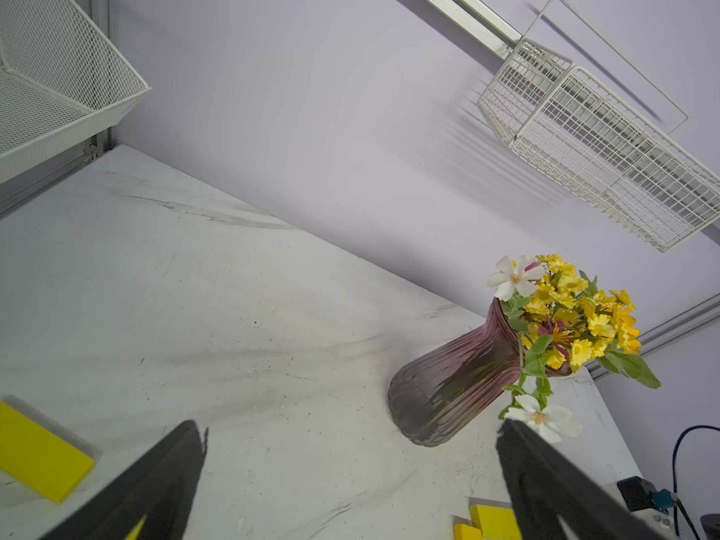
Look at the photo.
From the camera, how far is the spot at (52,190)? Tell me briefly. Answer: The spot at (52,190) sits 15.3 in from the camera.
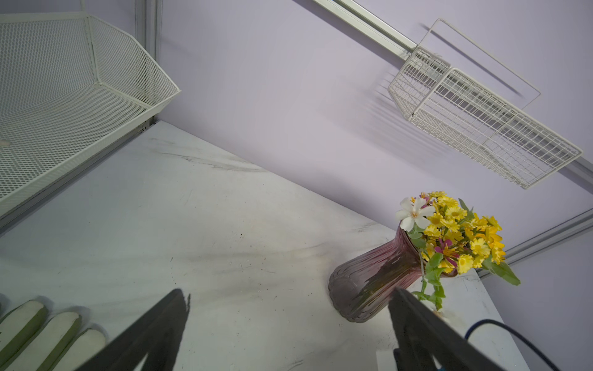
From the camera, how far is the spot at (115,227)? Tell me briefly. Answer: The spot at (115,227) sits 13.7 in from the camera.
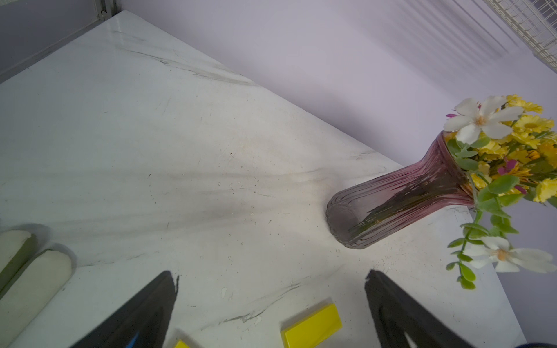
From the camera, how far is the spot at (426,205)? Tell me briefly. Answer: The spot at (426,205) sits 10.3 in from the camera.
